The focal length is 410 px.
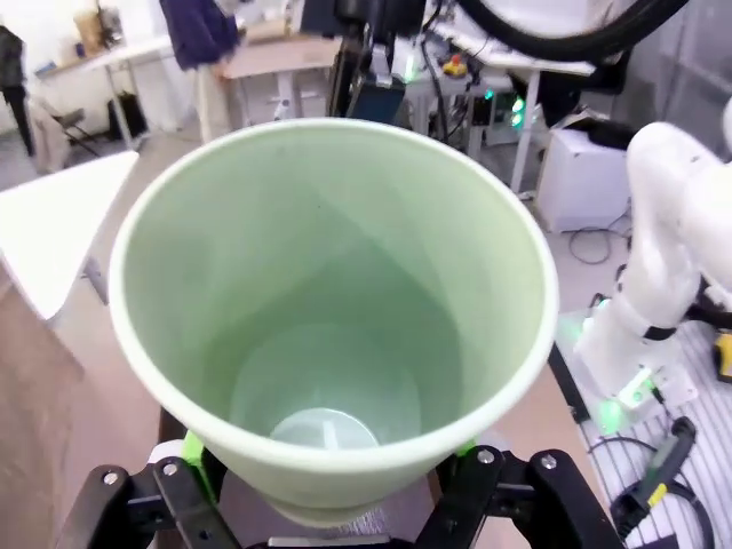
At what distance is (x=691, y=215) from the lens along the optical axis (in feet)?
1.101

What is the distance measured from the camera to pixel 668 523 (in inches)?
15.91

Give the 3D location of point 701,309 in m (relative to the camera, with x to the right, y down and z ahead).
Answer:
(0.666, 0.050, 0.605)

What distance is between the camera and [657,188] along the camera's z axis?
39.1cm

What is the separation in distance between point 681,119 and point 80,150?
507.5 cm

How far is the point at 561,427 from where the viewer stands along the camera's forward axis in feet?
1.321

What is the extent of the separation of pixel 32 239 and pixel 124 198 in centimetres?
200.3

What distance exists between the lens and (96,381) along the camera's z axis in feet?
1.524

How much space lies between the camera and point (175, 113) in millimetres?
3091

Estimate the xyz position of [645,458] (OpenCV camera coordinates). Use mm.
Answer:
(443, 269, 489)

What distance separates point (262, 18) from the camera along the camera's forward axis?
7.821 ft

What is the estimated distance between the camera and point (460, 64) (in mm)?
1637

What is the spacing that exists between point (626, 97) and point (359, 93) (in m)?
3.708

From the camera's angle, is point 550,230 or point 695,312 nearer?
point 695,312

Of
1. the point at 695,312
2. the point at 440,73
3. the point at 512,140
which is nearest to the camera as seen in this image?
the point at 695,312

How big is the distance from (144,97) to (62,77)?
0.954 metres

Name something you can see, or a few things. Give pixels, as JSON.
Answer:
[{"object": "cup", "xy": [332, 309]}]

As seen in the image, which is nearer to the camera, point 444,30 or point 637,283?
point 637,283
